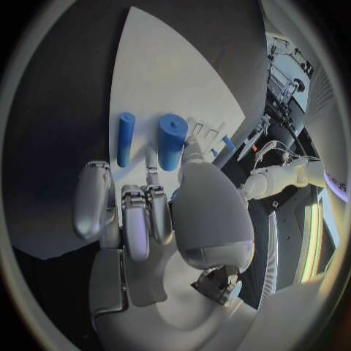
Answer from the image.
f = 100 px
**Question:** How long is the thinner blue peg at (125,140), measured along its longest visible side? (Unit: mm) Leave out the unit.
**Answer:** 47

